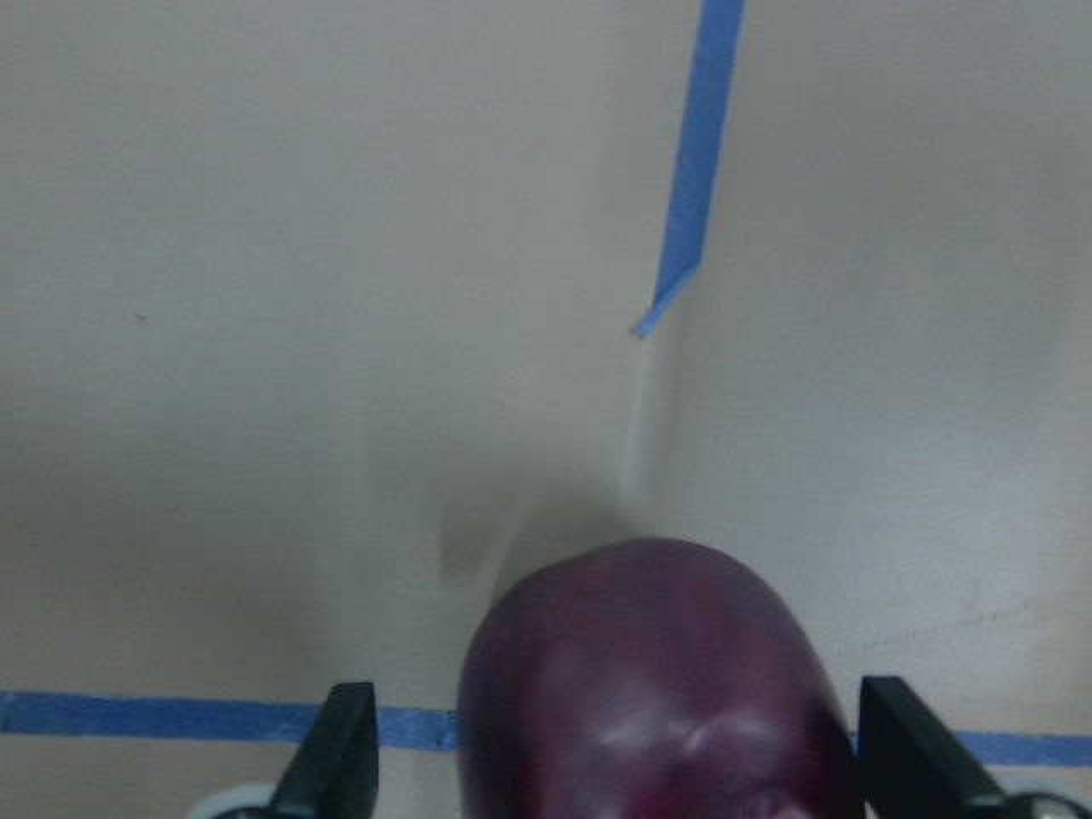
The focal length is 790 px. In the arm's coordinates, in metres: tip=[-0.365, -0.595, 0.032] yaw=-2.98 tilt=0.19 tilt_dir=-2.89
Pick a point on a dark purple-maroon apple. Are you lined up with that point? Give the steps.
Dark purple-maroon apple: pixel (657, 685)
Spot straight below the gripper: (611, 696)
Offset right in the picture ≈ 0.003 m
Offset up in the picture ≈ 0.011 m
Picture right, in the arm's axes = (cos(yaw), sin(yaw)) = (cos(-2.98), sin(-2.98)) = (-0.987, -0.161)
Picture up, in the arm's axes = (-sin(yaw), cos(yaw)) = (0.161, -0.987)
Move = offset right × picture right + offset up × picture up = 0.003 × (-0.987, -0.161) + 0.011 × (0.161, -0.987) = (-0.001, -0.011) m
New position = tip + move = (-0.365, -0.595) + (-0.001, -0.011) = (-0.366, -0.606) m
Length of the move = √((-0.001)² + (-0.011)²) = 0.011 m
Lined up (within 0.02 m)? 0.011 < 0.02, so yes
